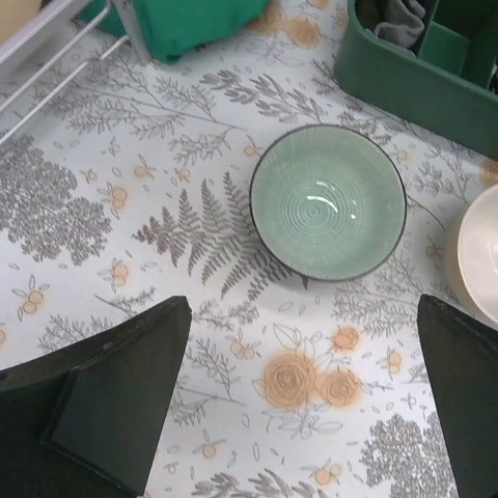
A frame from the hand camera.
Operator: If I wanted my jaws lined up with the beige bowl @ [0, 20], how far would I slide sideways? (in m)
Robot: left by 0.194 meters
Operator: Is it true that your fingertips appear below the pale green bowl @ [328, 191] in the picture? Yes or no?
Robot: yes
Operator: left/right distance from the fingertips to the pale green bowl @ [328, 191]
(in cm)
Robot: right by 1.8 centimeters
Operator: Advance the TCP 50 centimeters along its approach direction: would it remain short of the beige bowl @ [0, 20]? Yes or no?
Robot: no
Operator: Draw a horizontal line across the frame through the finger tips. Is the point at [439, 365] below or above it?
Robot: below
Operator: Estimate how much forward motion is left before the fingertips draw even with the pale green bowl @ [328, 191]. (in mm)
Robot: 169 millimeters
